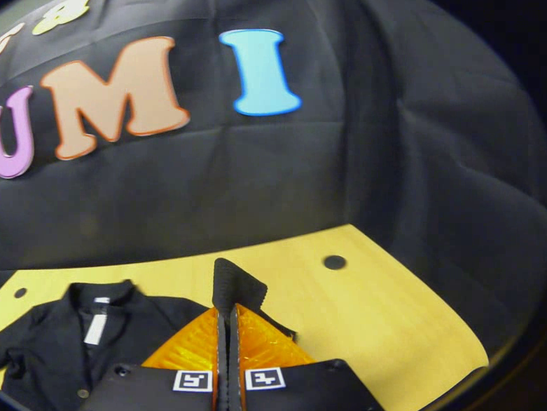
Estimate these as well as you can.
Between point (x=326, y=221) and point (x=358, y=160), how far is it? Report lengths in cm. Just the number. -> 23.1
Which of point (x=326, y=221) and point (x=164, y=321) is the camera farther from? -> point (x=326, y=221)
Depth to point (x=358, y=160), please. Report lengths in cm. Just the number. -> 66.6
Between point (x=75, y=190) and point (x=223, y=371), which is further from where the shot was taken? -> point (x=75, y=190)
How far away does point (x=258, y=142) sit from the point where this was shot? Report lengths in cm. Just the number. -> 55.2
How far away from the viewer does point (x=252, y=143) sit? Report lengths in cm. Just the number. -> 54.8
